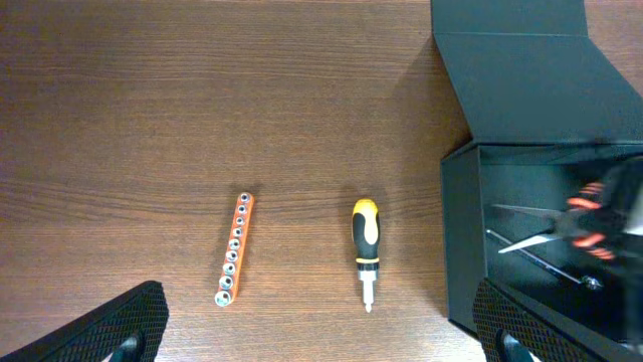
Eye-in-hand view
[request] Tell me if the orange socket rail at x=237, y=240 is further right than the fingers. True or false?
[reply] False
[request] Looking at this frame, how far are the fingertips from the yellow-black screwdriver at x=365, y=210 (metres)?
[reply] 0.255m
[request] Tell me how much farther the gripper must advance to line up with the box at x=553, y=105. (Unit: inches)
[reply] 10.6in
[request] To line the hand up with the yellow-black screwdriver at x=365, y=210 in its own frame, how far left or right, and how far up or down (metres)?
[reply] Right by 0.045m / down by 0.107m
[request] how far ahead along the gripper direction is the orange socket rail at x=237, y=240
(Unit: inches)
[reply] 8.5in
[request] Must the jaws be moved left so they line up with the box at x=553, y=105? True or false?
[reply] False
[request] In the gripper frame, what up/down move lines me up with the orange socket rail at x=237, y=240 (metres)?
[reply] Down by 0.139m
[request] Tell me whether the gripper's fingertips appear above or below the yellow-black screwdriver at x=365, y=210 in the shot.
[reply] Below
